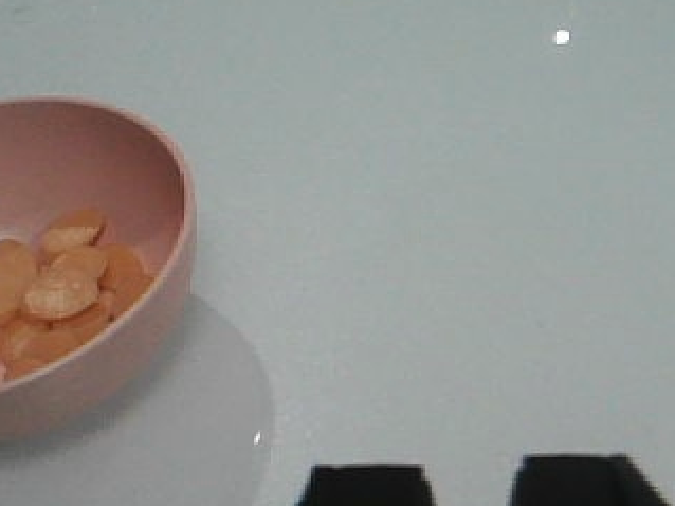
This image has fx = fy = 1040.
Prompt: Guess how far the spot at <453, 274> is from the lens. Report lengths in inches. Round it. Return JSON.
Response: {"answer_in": 15}

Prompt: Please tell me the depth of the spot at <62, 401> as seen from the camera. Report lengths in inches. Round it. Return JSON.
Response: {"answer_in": 13}

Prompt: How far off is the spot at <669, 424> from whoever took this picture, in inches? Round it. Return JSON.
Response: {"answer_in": 13}

